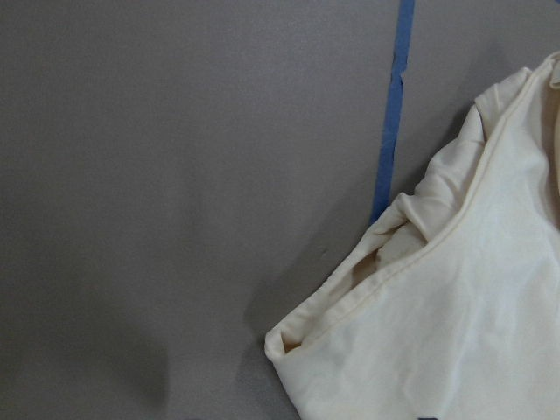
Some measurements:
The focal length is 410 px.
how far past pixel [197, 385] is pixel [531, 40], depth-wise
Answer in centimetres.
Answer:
I'd say 10.2 cm.
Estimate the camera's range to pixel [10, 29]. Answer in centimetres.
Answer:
14.4 cm.
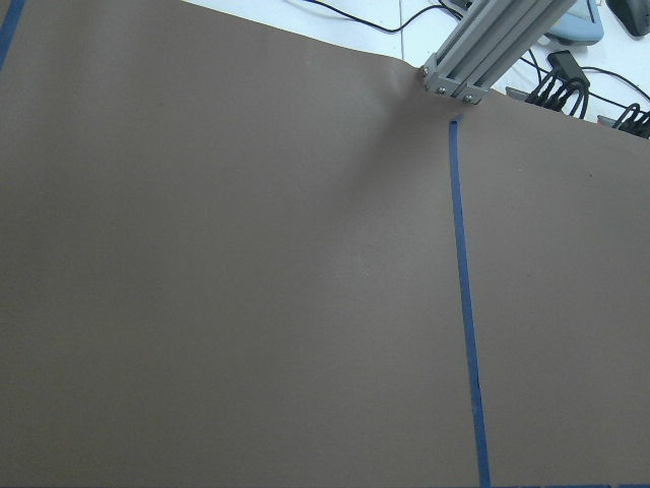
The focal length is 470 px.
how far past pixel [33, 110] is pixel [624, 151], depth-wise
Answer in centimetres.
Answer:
I'd say 23.0 cm.
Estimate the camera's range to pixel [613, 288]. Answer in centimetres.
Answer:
48.6 cm.
